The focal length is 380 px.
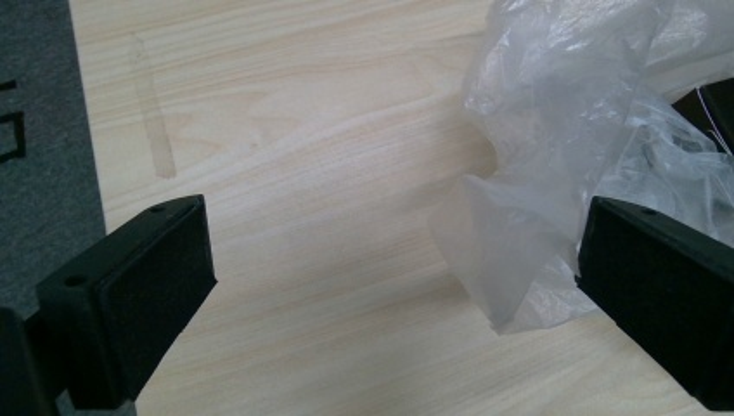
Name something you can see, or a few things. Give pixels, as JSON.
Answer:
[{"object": "bag", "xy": [572, 111]}]

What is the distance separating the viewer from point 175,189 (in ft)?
0.591

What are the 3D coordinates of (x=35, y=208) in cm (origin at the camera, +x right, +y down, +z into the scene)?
(-67.3, 0.1, 75.6)

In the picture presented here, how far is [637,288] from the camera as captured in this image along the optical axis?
76 millimetres

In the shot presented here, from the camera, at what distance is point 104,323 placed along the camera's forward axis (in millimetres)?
59

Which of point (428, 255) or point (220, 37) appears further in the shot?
point (220, 37)

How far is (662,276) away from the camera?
0.233 ft

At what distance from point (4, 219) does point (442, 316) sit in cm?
95.8

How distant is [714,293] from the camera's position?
0.205ft

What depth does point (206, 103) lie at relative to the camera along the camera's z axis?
194 mm

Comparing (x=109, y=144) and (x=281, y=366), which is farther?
(x=109, y=144)

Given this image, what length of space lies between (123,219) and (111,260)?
131 mm

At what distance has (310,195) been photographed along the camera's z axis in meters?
0.182

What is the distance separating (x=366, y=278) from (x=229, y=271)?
0.204ft

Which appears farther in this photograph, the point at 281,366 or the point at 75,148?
the point at 75,148

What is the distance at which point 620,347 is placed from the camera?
16.7 centimetres

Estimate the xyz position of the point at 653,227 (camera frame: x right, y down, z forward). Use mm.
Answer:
(56, 4, 73)

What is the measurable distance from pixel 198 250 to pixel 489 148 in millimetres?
152
